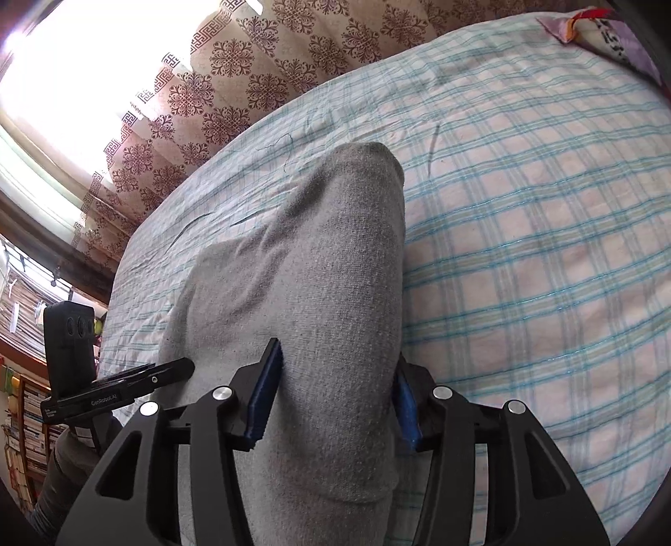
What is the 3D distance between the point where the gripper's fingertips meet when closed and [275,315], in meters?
0.039

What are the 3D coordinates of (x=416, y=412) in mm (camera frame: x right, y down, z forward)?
(27, 43, 71)

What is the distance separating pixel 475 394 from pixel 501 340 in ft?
0.100

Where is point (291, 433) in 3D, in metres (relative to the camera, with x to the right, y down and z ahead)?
(-0.018, 0.066, 0.094)

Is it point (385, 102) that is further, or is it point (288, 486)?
point (385, 102)

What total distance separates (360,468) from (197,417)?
62 millimetres

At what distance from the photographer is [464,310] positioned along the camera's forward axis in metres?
0.128

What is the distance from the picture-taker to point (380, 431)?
8.5 centimetres

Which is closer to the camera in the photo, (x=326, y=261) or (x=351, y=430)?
(x=351, y=430)

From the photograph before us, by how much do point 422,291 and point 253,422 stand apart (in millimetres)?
116

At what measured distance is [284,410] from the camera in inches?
3.96

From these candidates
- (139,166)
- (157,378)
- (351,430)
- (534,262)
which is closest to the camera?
(351,430)

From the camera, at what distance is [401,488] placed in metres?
0.099

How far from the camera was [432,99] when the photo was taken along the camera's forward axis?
21.7 cm

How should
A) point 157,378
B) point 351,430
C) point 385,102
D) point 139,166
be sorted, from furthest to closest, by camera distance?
point 139,166, point 385,102, point 157,378, point 351,430

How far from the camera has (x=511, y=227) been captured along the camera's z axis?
126 mm

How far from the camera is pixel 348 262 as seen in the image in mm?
109

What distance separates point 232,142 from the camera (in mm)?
459

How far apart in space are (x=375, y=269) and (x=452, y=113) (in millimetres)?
201

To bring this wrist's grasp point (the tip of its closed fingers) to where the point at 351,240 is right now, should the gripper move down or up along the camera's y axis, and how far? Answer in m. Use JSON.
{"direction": "up", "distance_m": 0.052}

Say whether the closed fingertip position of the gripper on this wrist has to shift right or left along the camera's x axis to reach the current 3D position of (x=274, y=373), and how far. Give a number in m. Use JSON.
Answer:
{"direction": "left", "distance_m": 0.025}

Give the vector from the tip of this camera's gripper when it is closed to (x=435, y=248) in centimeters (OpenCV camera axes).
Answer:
(6.3, -5.4, 2.4)

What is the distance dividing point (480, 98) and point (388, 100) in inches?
4.54

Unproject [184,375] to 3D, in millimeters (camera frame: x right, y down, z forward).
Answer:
(-129, 85, 186)

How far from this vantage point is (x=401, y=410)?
0.266 ft

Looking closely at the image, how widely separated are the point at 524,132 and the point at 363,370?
0.210 m

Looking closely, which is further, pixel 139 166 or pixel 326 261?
pixel 139 166
